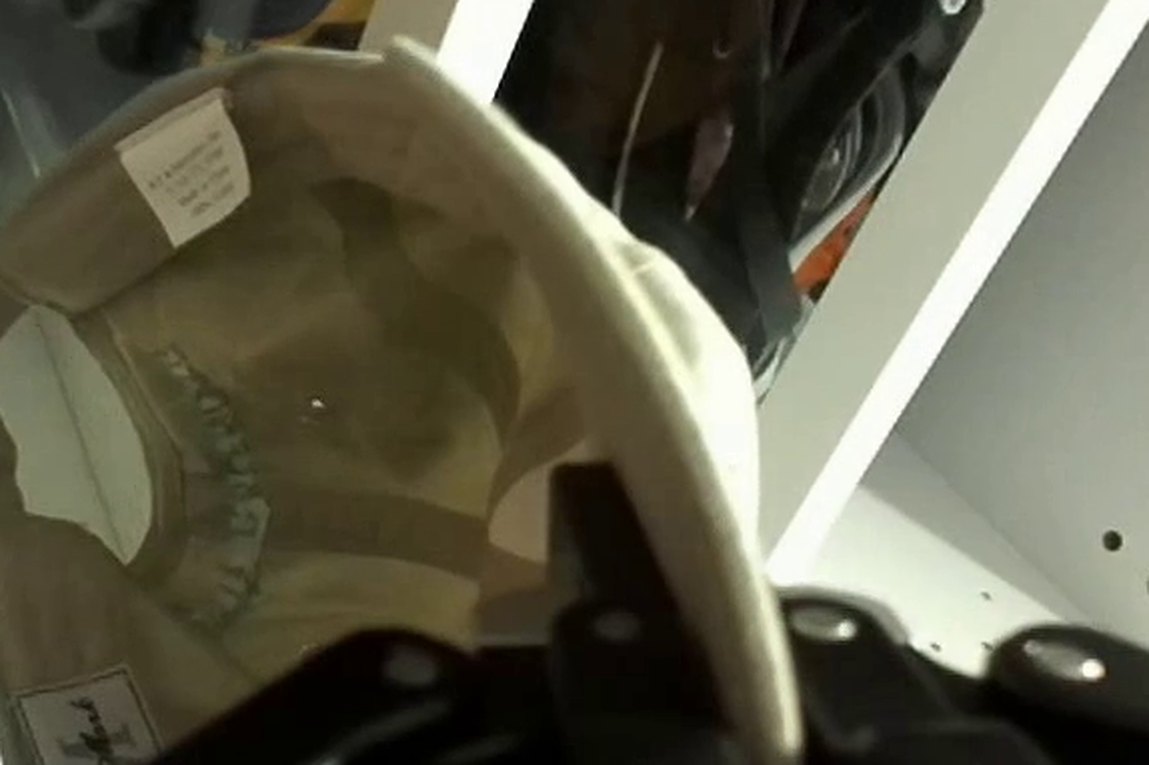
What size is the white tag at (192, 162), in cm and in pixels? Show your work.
Actual size: about 1.5 cm
Edges: (166, 116), (223, 217)
Size in the image = sqrt((223 - 166)^2 + (217 - 116)^2) = 116 px
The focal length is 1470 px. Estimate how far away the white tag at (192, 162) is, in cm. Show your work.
Depth = focal length * actual size / size in the image = 1470 * 1.5 / 116 = 19.0 cm
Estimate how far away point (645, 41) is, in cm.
57.4
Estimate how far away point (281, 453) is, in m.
0.208
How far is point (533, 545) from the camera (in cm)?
18.4
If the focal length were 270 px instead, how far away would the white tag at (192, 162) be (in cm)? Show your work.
Depth = focal length * actual size / size in the image = 270 * 1.5 / 116 = 3.5 cm
